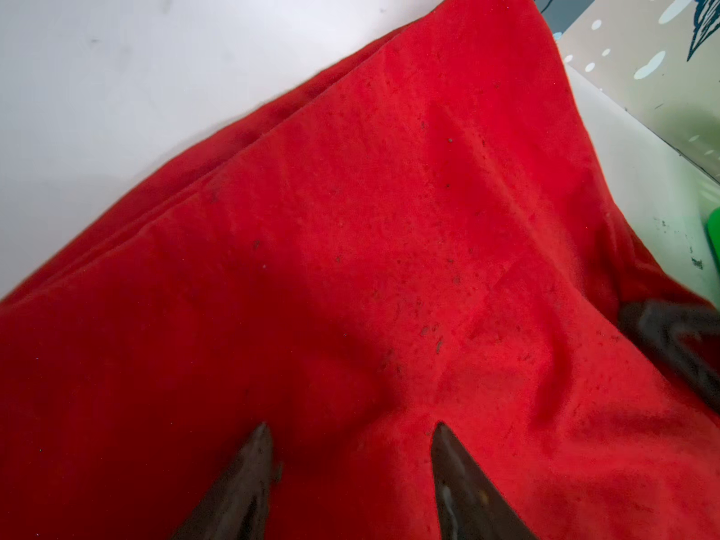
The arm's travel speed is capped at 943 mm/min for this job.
please estimate depth for pixel (416, 36)
A rough figure will do. Answer: 16 cm
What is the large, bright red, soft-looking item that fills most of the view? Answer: It is a piece of red cloth.
From this vantage point, how far off is the red cloth seen at (385, 257)? A rough figure will do. Answer: 13 cm
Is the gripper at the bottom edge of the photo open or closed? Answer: Open
I wonder if pixel (215, 98) is further away from the camera than pixel (423, 52). Write 1 for yes and 0 for no. Answer: 0
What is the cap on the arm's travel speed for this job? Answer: The arm's travel speed is capped at 943 mm/min.
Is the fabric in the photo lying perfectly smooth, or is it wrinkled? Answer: Wrinkled
